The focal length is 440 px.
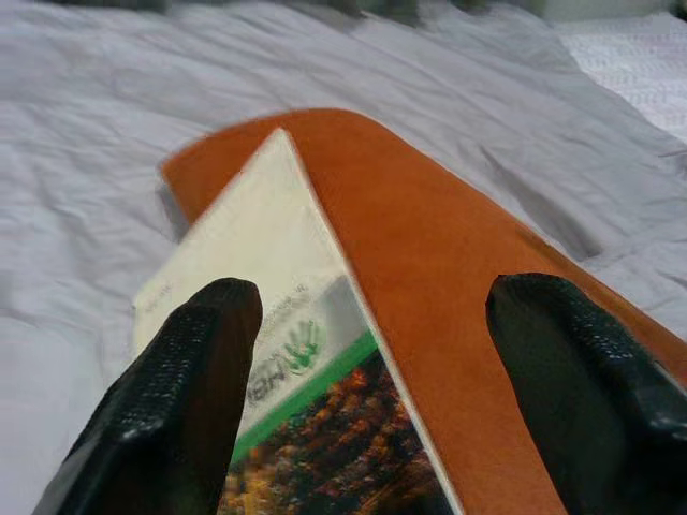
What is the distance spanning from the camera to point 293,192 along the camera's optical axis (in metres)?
0.267

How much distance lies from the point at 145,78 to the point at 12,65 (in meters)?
0.180

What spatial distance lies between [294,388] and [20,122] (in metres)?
0.539

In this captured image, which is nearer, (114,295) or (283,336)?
(283,336)

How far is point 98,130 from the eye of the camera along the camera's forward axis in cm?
52.4

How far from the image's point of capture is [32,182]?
0.450 m

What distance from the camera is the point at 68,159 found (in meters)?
0.482

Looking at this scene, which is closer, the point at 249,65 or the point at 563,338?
the point at 563,338

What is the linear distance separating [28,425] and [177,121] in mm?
391

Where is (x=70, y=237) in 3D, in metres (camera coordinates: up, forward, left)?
(0.019, 0.402, 0.257)

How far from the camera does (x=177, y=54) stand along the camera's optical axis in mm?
677

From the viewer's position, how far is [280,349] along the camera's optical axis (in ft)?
0.680

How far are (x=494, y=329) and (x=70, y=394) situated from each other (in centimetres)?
31.3

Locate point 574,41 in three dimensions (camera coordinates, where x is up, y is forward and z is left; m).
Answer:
(0.454, 0.897, -0.481)

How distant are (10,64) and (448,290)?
28.01 inches

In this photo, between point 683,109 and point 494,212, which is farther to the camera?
point 683,109

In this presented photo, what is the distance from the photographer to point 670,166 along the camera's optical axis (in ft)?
1.762

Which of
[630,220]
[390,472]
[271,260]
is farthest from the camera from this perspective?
[630,220]

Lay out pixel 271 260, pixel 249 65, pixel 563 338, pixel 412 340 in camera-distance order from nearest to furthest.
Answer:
1. pixel 563 338
2. pixel 412 340
3. pixel 271 260
4. pixel 249 65

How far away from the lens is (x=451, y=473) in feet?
0.515

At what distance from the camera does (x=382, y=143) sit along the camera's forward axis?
14.20 inches

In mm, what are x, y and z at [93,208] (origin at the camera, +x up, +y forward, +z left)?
(49, 431, 252)

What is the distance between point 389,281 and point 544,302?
146 mm
